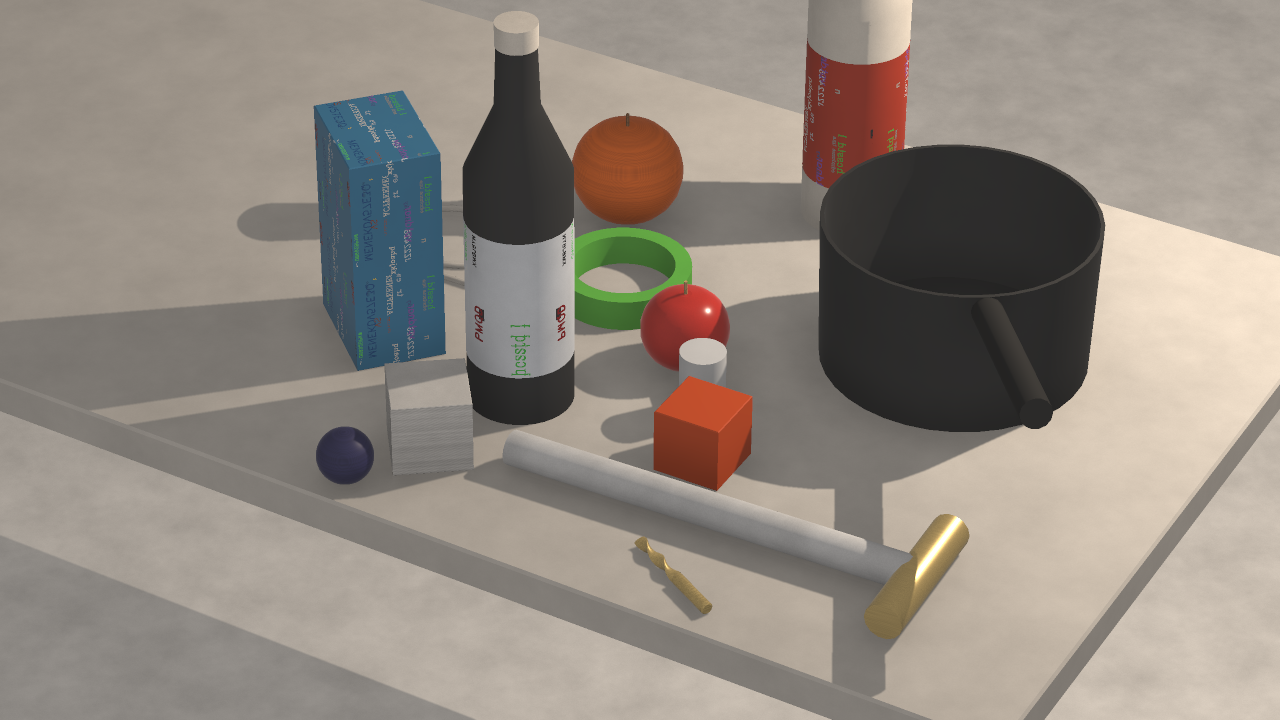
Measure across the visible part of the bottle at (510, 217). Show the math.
Real span ≈ 7.5 cm
Edges: (463, 218), (573, 217)
Span in pixels = √((573 - 463)² + (218 - 217)²) = 110 px
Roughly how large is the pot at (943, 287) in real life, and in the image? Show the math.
Real span ≈ 19.4 cm
Edges: (819, 287), (1097, 289)
Span in pixels = √((1097 - 819)² + (289 - 287)²) = 278 px
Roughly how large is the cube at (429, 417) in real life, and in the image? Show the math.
Real span ≈ 7.7 cm
Edges: (426, 361), (433, 472)
Span in pixels = √((433 - 426)² + (472 - 361)²) = 111 px
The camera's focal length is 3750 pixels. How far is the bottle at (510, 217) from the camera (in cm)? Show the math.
Depth = focal length × real span / span in pixels = 3750 × 7.5 / 110 = 255.7 cm
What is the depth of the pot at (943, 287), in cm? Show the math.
Depth = focal length × real span / span in pixels = 3750 × 19.4 / 278 = 261.7 cm
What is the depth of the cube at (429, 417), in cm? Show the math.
Depth = focal length × real span / span in pixels = 3750 × 7.7 / 111 = 260.1 cm
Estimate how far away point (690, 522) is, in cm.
252.4
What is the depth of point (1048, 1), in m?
4.37
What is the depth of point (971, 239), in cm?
275.5
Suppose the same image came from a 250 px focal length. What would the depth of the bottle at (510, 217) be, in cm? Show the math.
Depth = focal length × real span / span in pixels = 250 × 7.5 / 110 = 17.0 cm
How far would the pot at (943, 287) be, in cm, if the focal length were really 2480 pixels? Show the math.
Depth = focal length × real span / span in pixels = 2480 × 19.4 / 278 = 173.1 cm
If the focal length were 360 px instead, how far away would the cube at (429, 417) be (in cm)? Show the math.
Depth = focal length × real span / span in pixels = 360 × 7.7 / 111 = 25.0 cm
